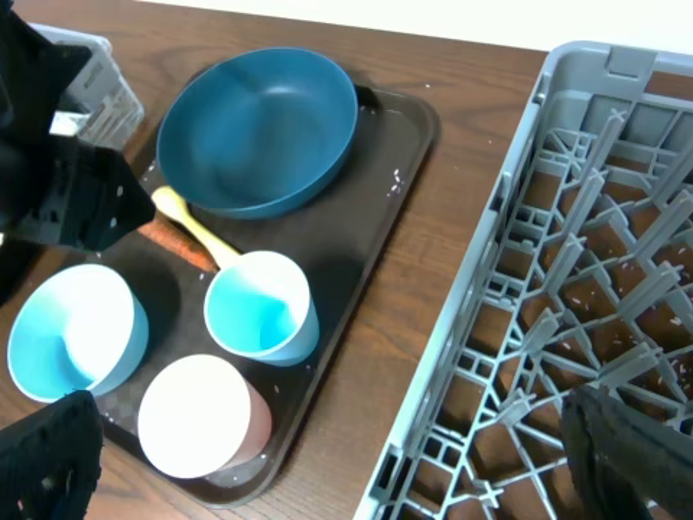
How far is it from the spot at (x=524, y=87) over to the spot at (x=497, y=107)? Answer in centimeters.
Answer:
3.6 centimeters
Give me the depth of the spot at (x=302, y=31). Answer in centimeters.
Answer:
56.5 centimeters
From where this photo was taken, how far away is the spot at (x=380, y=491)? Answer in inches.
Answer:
10.4 inches
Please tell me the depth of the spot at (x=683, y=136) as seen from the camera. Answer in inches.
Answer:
15.0 inches
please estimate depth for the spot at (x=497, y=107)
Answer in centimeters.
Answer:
46.8 centimeters
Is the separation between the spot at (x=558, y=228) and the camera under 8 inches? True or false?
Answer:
false
